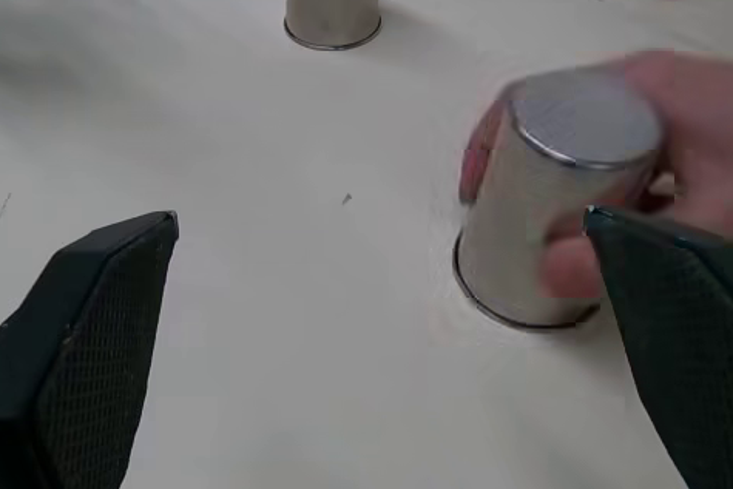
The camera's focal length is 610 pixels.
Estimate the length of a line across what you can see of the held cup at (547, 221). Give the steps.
Physical size ≈ 9.4 cm
Endpoints: (511, 321), (604, 69)
Size in pixels = √((604 - 511)² + (321 - 69)²) = 269 px
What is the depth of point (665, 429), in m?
0.08
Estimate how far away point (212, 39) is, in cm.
35.2
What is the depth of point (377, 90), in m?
0.32
